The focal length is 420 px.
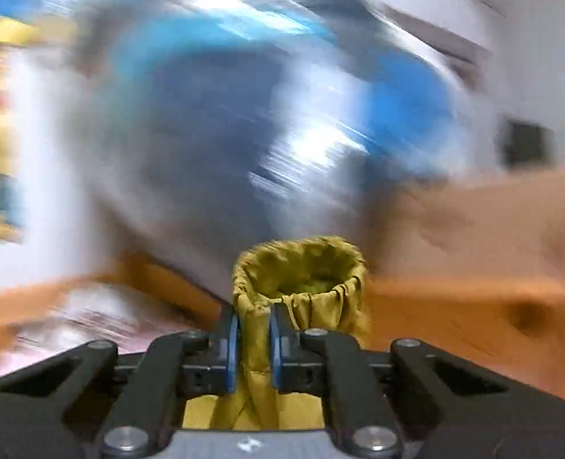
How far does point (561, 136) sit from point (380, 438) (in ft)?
7.578

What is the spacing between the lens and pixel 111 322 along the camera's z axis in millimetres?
441

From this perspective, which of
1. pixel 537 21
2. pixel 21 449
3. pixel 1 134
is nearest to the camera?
pixel 21 449

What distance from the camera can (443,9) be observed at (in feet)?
5.206

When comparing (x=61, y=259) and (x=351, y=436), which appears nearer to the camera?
(x=351, y=436)

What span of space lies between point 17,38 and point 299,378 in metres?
0.768

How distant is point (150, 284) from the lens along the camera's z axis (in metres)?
0.524

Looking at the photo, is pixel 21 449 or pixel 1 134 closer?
pixel 21 449

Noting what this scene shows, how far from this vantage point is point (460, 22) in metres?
1.670

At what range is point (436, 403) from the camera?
6.4cm

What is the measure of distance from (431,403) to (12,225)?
0.687 m

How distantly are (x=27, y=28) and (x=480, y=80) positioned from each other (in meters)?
1.806

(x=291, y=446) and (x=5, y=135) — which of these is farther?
(x=5, y=135)

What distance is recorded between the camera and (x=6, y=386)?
6.3 centimetres

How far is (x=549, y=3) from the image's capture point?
1661 mm

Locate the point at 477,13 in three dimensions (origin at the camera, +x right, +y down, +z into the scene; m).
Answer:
(1.039, -1.105, 1.821)

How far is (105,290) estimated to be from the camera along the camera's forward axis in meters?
0.481

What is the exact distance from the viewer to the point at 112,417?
5.9cm

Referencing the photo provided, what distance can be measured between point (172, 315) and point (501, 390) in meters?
0.433

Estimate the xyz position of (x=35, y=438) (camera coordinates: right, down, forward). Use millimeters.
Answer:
(-35, 31, 48)

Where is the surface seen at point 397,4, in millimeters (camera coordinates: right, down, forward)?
(440, -823, 1362)

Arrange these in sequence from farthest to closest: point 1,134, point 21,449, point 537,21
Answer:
1. point 537,21
2. point 1,134
3. point 21,449
